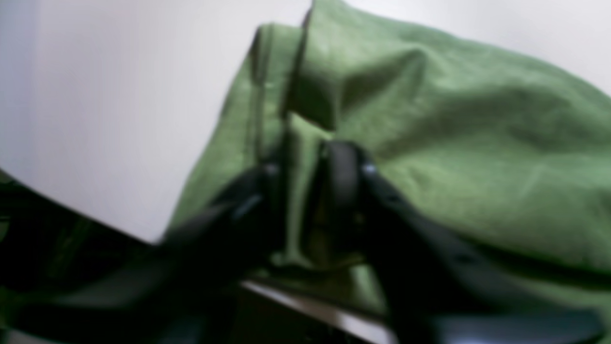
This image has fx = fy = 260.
### From the camera, how far is pixel 474,154?
Around 0.132 m.

### which one closer to camera, pixel 346,284 or pixel 359,122?
Pixel 346,284 is nearer.

### What's the camera's distance to pixel 105,175?
0.119 m from the camera.

### Compute the depth of pixel 107,12 in camera coordinates.
The depth is 0.135 m.

### Give me the depth of pixel 31,58.
Roughly 0.127 m from the viewpoint.

